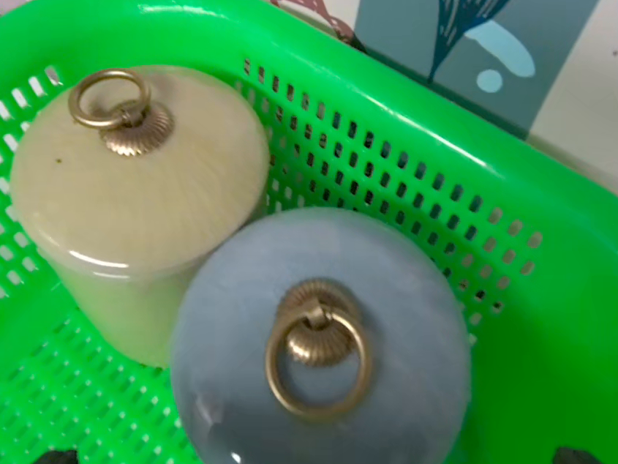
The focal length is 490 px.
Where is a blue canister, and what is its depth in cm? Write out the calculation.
Position in the image: (320, 339)
Edge pixels: (206, 462), (436, 270)
Span in pixels = √((436 − 206)² + (462 − 270)²) = 300 px
Physical span ≈ 7.6 cm
Depth = focal length × physical span / span in pixels = 490 × 7.6 / 300 = 12.4 cm
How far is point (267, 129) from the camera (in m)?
0.205
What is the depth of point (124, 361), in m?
0.208
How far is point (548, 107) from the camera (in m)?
0.198
